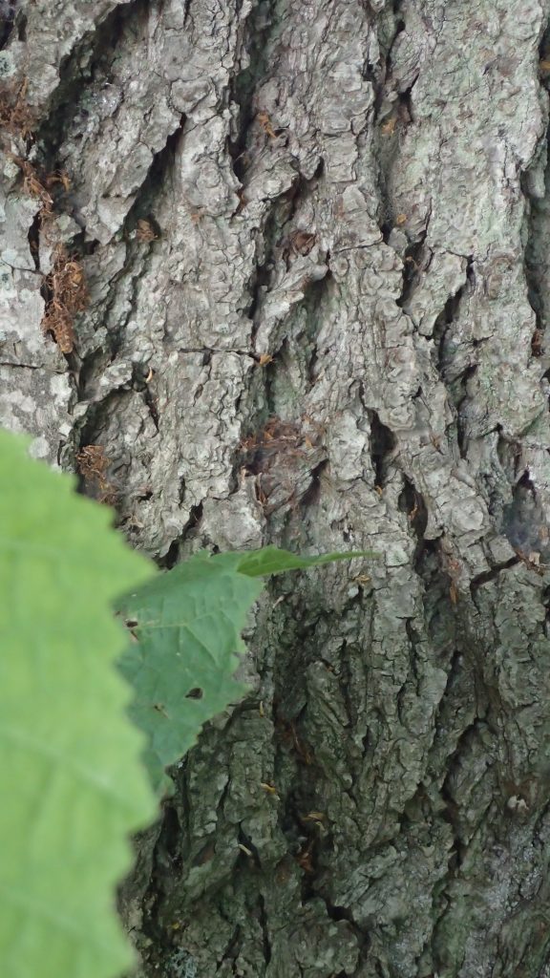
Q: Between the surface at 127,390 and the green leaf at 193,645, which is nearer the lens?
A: the green leaf at 193,645
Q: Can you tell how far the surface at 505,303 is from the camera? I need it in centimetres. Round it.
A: 47 centimetres
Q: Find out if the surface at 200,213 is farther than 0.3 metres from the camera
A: yes
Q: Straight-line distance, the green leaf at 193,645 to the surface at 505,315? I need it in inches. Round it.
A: 9 inches
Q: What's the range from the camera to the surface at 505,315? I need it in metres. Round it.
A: 0.47 metres
